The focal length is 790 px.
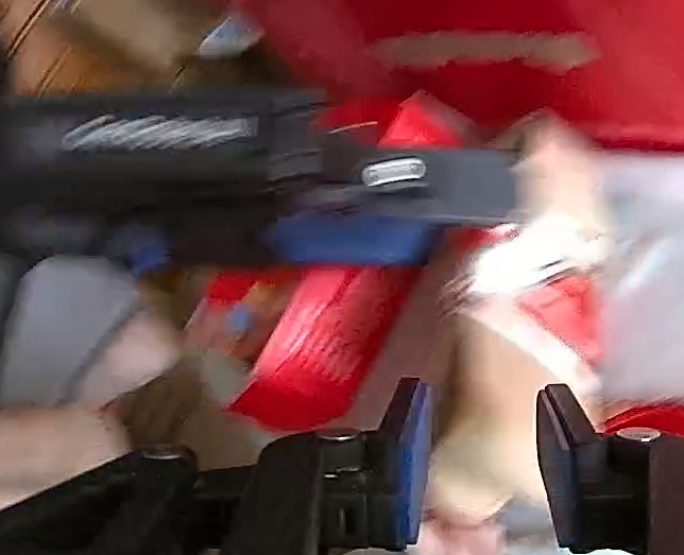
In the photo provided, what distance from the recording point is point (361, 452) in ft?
0.323

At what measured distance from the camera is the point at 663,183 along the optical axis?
0.242 meters

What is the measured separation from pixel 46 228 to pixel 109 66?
1.411 m

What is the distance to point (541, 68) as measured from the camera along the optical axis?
24.2 cm

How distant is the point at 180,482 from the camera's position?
9.0 centimetres

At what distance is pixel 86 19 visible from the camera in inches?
49.60

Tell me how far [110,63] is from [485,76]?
4.369 feet

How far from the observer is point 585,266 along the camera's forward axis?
236 millimetres

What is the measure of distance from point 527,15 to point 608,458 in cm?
15.9

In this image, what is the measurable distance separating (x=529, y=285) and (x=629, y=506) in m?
0.137

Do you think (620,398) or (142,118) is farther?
(620,398)

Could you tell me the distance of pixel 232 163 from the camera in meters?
0.157

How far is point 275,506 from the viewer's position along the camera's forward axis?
0.080 m

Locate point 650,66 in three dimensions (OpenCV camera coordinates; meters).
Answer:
(0.085, -0.059, 0.203)

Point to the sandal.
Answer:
(557,169)

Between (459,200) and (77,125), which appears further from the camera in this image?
(459,200)

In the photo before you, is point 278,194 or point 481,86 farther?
point 481,86

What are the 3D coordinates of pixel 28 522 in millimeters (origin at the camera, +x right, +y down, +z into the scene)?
(-35, 27, 78)
